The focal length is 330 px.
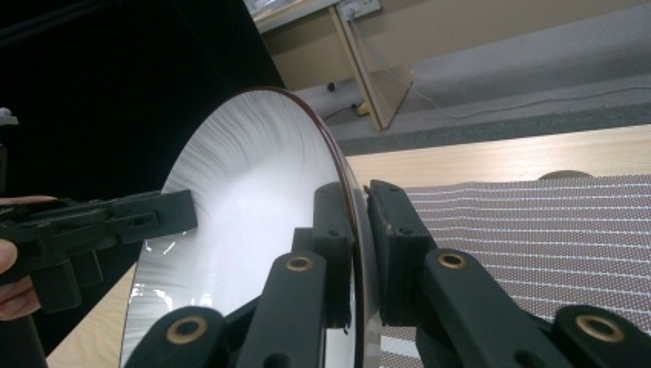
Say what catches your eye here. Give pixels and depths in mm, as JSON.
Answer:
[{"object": "plate", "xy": [246, 200], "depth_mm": 191}]

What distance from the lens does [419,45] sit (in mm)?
1494

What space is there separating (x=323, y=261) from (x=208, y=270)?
15.4 cm

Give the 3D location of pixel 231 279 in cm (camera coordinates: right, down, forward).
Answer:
(-5.4, 5.5, 19.2)

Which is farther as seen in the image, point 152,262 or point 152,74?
point 152,74

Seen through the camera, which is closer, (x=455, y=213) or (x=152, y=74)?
(x=455, y=213)

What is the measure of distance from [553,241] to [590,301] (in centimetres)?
5.4

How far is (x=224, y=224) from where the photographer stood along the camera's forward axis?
0.197 meters

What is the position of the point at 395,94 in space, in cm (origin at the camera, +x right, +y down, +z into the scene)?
(42.0, -53.5, 198.9)

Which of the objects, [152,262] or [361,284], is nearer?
[361,284]

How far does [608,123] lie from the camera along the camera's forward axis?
1.228 metres

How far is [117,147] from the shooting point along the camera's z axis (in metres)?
1.194

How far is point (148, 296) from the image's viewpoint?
0.196 m

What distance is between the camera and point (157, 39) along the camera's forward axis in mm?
1304

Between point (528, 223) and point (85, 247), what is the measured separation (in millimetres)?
320

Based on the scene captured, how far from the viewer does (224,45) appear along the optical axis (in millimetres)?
1363

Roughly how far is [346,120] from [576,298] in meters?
2.017

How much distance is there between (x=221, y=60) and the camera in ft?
4.590
